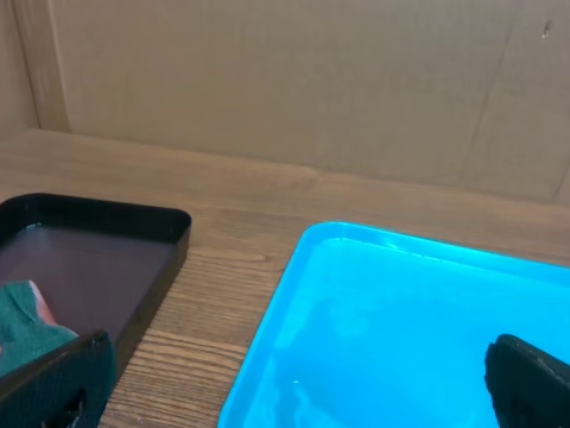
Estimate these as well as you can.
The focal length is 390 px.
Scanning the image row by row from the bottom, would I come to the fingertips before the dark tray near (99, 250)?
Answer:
Yes.
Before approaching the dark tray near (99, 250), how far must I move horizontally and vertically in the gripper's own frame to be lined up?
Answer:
You'd move 7.9 inches to the left and 5.0 inches down.
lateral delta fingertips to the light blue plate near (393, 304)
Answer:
From here, 3.3 inches to the right.
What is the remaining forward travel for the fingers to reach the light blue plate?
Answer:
Looks like 8.4 inches.
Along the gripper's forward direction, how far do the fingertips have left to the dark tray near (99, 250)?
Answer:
Close to 10.0 inches.
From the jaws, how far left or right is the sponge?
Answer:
8.0 inches to the left or so.
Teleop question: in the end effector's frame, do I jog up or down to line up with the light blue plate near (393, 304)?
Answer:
The gripper should go down.
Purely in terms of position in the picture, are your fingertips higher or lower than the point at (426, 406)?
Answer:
In the picture, the fingertips appear higher than the point at (426, 406).
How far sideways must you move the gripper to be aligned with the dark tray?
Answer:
That's 7.9 inches to the left.
